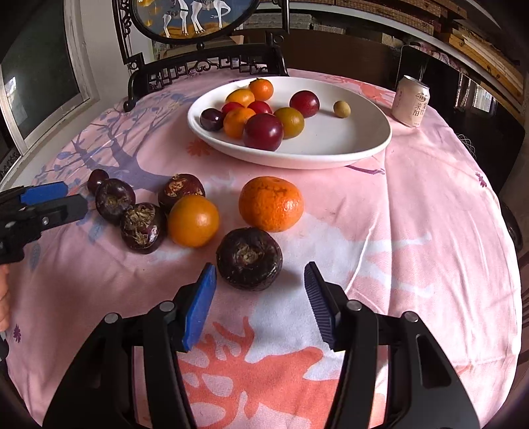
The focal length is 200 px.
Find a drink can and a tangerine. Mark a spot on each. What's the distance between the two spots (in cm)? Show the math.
Drink can: at (412, 97), depth ≈ 22.9 cm
Tangerine: at (270, 203), depth ≈ 12.6 cm
Offset across the image ≈ 31.5 cm
Depth offset = 22.9 - 12.6 = 10.3 cm
Distance = √(offset across the image² + depth offset²) = √(31.5² + 10.3²) = 33.1 cm
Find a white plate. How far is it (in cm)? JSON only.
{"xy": [329, 140], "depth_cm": 21.5}
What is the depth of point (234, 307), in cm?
11.7
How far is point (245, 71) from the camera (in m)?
0.390
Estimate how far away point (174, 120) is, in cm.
25.8
